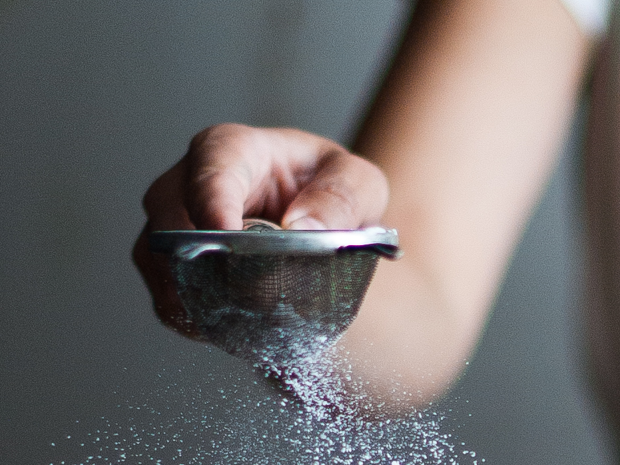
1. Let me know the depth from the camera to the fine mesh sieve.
Around 90 centimetres.
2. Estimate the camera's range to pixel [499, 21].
Pixel [499, 21] sits about 133 centimetres away.
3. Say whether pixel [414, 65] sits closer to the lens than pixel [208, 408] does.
No.
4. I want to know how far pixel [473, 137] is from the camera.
About 131 centimetres from the camera.
